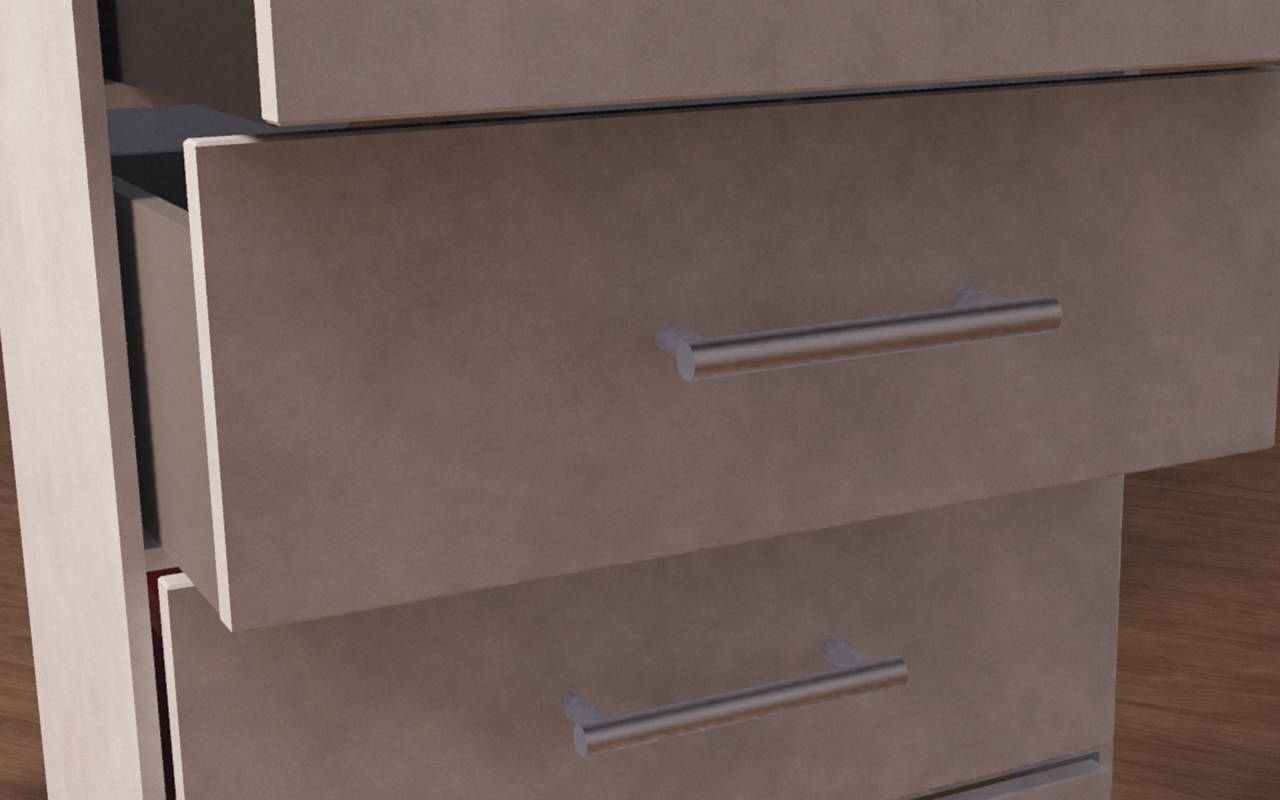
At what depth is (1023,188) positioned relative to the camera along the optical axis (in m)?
0.610

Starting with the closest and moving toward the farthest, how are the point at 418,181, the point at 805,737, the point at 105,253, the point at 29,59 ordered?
the point at 418,181, the point at 105,253, the point at 29,59, the point at 805,737

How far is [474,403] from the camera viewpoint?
54.1 centimetres

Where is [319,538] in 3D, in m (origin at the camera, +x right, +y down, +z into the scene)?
(-0.087, 0.038, 0.529)

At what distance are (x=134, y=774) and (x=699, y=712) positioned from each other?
18.5 centimetres

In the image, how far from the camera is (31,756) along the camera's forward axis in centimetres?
151.4

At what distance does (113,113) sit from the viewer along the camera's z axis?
77.6 centimetres

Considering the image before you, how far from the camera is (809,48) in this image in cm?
47.7

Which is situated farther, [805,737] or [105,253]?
[805,737]

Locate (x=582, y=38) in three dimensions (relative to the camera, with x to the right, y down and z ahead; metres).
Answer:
(-0.013, -0.084, 0.450)

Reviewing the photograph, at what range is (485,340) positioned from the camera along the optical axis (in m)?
0.539

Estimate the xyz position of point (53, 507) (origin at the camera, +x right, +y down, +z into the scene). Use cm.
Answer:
(-21.3, 3.9, 70.8)

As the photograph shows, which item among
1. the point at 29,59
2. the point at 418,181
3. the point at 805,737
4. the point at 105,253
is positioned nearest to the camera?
the point at 418,181

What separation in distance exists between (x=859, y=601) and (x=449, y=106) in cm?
33.2

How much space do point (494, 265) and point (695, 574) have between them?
184mm

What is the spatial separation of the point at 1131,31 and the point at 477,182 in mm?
180

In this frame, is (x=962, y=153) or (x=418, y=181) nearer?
(x=418, y=181)

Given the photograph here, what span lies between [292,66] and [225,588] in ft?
0.537

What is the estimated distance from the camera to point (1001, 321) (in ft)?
1.879

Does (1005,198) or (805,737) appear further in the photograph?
(805,737)

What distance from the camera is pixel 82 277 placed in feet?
1.959

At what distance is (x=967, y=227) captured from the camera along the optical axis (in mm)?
604

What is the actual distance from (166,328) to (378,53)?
0.527 feet
